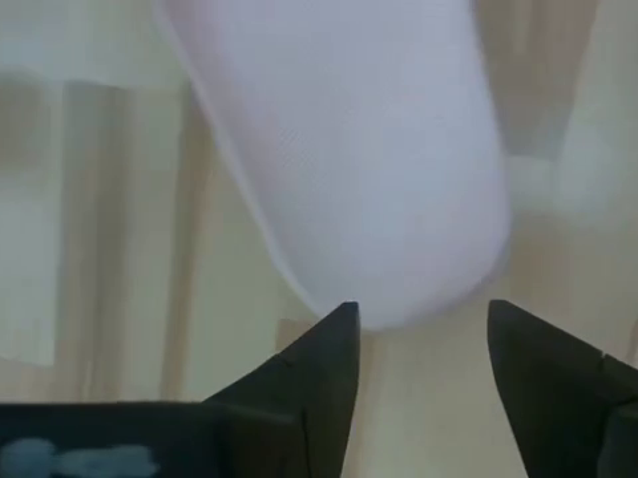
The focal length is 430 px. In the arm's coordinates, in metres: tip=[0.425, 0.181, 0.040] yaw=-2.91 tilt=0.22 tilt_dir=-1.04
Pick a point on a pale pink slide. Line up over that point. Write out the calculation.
Pale pink slide: pixel (339, 81)
Where the gripper would land: (422, 274)
Error right in the image ≈ -0.029 m
Error up in the image ≈ 0.066 m
Image right, in the arm's axes = (cos(yaw), sin(yaw)) = (cos(-2.91), sin(-2.91)) = (-0.973, -0.230)
Image up, in the arm's axes = (-sin(yaw), cos(yaw)) = (0.230, -0.973)
Move = error right * image right + error up * image up = -0.029 * (-0.973, -0.230) + 0.066 * (0.230, -0.973) = (0.043, -0.058) m
Target = tip + move = (0.425, 0.181) + (0.043, -0.058) = (0.468, 0.123) m
Distance to move = sqrt(0.043^2 + (-0.058)^2) = 0.072 m
Lined up already (within 0.02 m)? 0.072 >= 0.02, so no
